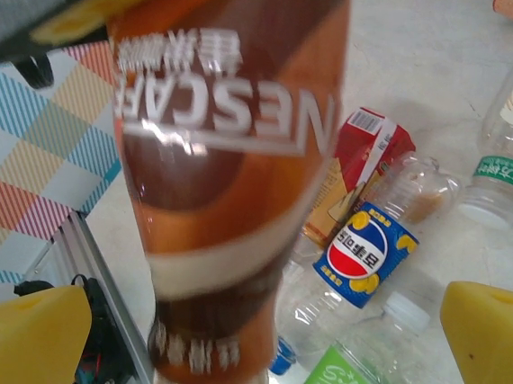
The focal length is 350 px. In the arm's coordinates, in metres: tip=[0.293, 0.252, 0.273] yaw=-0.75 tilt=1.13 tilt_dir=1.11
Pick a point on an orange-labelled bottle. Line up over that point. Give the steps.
Orange-labelled bottle: pixel (229, 59)
Where the gripper would land: (264, 302)
Gap right in the picture ≈ 0.023 m (measured parallel to the ground, though from here the point appears left of the landing spot)
Gap up in the picture ≈ 0.031 m
Picture right, in the arm's axes = (cos(yaw), sin(yaw)) = (cos(-0.75), sin(-0.75)) = (0.732, -0.682)
Picture up, in the arm's axes = (-sin(yaw), cos(yaw)) = (0.682, 0.732)
Move = gap right × picture right + gap up × picture up = 0.023 × (0.732, -0.682) + 0.031 × (0.682, 0.732) = (0.038, 0.007) m
Target = tip + move = (0.293, 0.252) + (0.038, 0.007) = (0.331, 0.259) m
Length of the move = √(0.038² + 0.007²) = 0.039 m
Already lined up (within 0.02 m)? 0.039 ≥ 0.02, so no
